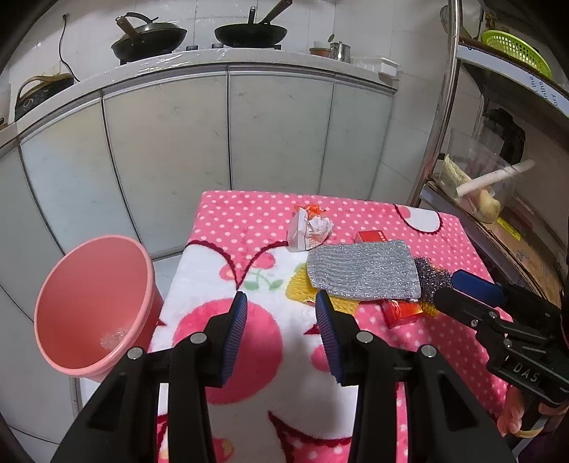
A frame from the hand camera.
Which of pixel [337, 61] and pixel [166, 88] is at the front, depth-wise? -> I'd say pixel [166, 88].
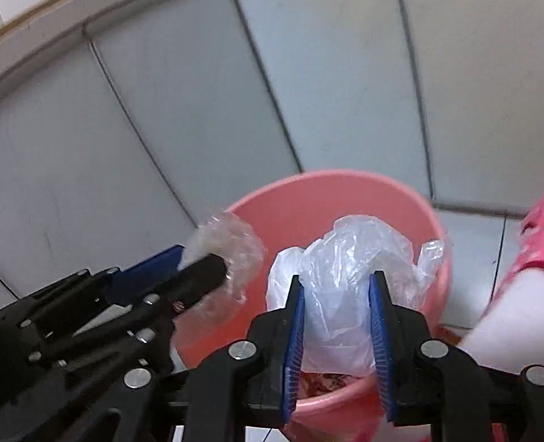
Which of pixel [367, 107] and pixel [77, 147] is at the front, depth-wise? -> I'd say pixel [77, 147].
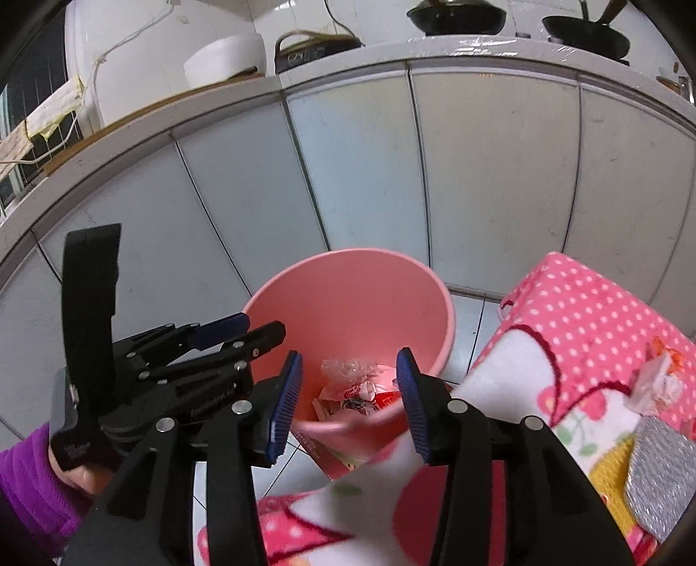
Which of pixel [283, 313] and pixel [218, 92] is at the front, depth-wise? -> I'd say pixel [283, 313].
